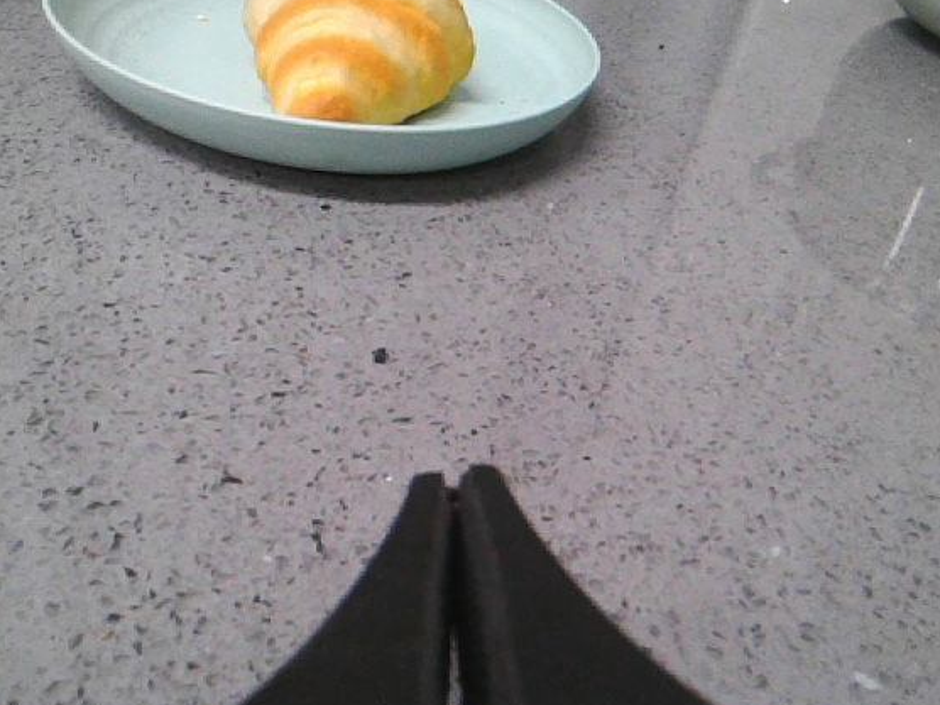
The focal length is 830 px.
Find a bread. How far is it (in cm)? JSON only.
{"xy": [357, 32], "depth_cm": 27.3}
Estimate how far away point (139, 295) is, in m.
0.206
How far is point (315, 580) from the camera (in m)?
0.151
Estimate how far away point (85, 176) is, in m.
0.244
